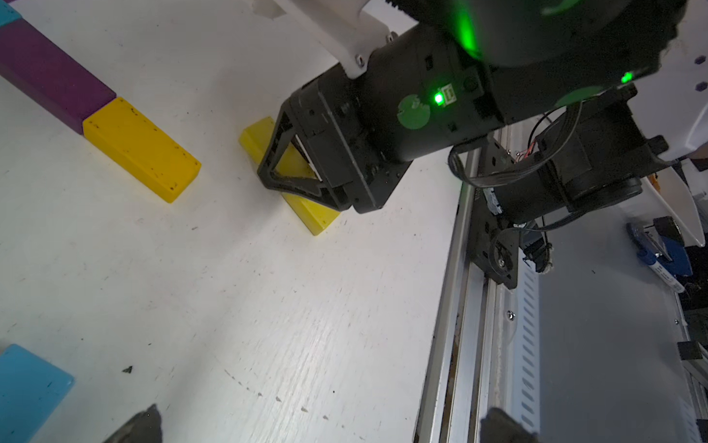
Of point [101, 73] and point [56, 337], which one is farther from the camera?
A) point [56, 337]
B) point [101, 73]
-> B)
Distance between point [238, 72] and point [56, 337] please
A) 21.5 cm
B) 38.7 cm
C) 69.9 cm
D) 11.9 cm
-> A)
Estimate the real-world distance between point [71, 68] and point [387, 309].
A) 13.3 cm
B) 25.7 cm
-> B)
